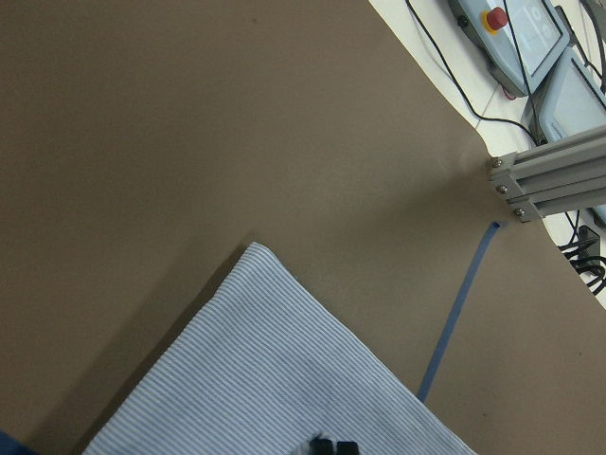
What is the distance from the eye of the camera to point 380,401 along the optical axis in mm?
309

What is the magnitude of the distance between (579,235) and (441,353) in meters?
0.500

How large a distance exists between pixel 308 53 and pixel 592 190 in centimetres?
26.9

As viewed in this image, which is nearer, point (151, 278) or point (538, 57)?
point (151, 278)

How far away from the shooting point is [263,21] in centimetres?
32.2

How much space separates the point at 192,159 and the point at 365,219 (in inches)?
5.47

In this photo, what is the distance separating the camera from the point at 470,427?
0.361 meters

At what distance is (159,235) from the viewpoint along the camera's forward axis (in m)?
0.254

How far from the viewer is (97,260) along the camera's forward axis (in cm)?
23.4

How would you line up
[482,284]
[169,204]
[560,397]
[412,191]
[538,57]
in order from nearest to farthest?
[169,204] < [412,191] < [482,284] < [560,397] < [538,57]

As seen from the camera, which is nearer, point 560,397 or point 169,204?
point 169,204

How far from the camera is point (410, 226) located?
14.43 inches

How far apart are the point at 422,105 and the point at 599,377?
1.200 ft

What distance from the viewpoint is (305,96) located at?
13.02 inches

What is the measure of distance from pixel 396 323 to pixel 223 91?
0.210 metres

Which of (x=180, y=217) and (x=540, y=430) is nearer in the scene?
(x=180, y=217)

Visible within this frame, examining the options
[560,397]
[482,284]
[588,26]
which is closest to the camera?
[482,284]

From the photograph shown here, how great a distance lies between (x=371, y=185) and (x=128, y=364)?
217 millimetres

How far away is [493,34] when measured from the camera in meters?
0.627

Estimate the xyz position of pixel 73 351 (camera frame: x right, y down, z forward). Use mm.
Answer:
(-115, 61, 220)

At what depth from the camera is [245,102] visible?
301 mm

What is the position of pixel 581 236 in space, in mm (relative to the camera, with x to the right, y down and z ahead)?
(454, 10, 717)

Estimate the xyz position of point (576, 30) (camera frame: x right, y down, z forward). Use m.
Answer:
(0.532, -0.389, 0.854)
